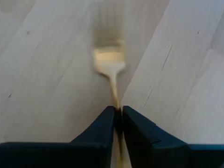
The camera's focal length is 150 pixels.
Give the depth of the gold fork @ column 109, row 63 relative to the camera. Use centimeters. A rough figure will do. Around 10 cm.
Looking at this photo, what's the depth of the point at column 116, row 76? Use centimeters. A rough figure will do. Its depth is about 10 cm.
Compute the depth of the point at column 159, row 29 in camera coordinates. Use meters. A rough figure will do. It's about 0.11 m away.
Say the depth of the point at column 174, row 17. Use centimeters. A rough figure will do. Depth: 12 cm.
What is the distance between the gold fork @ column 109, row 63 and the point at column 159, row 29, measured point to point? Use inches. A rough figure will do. Just about 2 in.
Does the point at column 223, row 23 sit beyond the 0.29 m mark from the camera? nope
